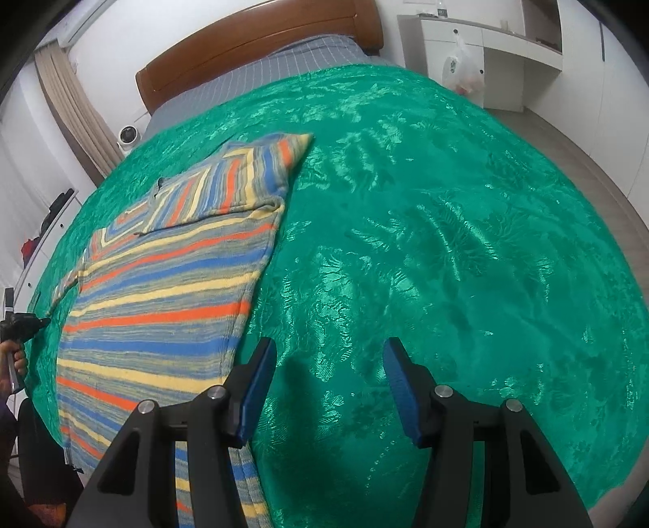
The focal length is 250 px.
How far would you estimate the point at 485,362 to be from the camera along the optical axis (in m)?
0.115

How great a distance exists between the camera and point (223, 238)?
216 millimetres

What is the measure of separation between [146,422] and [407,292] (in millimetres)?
151

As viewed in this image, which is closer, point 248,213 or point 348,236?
point 348,236

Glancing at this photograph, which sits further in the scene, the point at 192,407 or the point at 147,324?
the point at 147,324

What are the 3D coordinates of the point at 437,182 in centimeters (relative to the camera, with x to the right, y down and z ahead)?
(10.0, -8.9, 20.2)

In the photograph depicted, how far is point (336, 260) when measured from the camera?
0.178 m

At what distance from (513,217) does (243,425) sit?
0.209m

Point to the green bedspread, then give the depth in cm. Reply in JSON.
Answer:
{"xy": [446, 243], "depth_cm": 16.4}

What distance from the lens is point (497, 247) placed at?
0.141 metres

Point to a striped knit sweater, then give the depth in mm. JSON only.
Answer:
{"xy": [162, 292], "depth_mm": 194}

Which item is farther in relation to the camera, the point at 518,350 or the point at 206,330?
the point at 206,330

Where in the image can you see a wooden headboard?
(259,44)

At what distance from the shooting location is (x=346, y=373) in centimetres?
13.0

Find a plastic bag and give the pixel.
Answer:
(462, 61)

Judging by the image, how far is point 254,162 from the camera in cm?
28.2

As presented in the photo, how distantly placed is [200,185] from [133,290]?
171 mm

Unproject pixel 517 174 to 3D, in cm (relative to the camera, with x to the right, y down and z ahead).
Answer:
(19.4, -10.8, 18.7)

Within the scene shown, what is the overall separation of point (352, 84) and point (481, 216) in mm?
491

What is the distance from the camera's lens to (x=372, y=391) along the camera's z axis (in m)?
0.123

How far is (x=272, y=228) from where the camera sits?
21.0 centimetres
